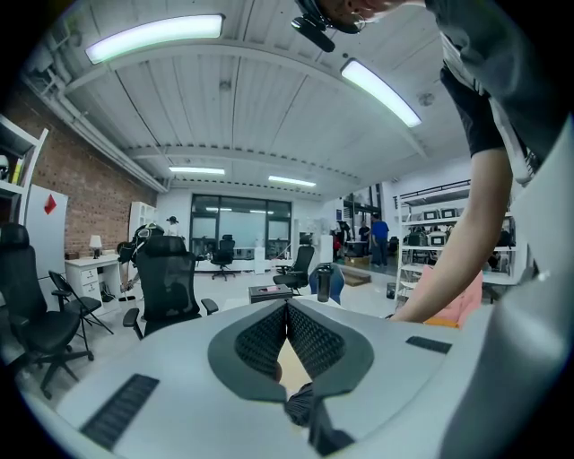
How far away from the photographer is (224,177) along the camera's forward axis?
3.71 meters

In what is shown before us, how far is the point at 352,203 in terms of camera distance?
5.56m

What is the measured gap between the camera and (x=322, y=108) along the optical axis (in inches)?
59.00

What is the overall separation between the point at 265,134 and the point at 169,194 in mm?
3800

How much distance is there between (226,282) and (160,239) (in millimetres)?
2739

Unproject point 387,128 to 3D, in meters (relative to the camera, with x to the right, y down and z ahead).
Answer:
(1.680, -1.687, 1.598)

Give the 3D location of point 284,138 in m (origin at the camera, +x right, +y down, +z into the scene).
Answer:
(-0.020, -1.685, 2.192)

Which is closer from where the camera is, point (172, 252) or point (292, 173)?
point (172, 252)

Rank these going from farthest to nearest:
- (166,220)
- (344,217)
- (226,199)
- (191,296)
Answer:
(344,217), (226,199), (166,220), (191,296)

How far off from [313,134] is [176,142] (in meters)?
2.63

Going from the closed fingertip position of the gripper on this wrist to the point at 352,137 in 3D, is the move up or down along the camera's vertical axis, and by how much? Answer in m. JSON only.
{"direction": "up", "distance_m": 1.728}

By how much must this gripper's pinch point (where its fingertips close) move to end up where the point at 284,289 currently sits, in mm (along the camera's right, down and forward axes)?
(-14, 251, 561)

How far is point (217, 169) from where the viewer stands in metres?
2.54

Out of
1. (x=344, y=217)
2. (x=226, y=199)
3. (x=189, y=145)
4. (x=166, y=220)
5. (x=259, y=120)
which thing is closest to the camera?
(x=259, y=120)

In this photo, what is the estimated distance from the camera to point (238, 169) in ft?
10.96

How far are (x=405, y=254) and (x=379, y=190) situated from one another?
14.700ft

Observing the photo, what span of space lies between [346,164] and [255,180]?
8.783ft

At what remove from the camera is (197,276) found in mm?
3527

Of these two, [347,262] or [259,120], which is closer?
[259,120]

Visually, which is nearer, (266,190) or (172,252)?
(172,252)

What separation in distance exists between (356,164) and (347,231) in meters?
3.13

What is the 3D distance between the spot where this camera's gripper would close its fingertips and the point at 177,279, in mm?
1334

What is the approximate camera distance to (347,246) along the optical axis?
200.68 inches

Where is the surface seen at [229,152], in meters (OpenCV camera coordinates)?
(-1.145, -1.579, 2.405)

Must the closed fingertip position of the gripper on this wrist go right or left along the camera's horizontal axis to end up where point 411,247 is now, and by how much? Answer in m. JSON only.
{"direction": "right", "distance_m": 2.267}

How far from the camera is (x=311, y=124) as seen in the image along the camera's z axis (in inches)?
71.54

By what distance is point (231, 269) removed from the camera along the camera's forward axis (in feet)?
13.54
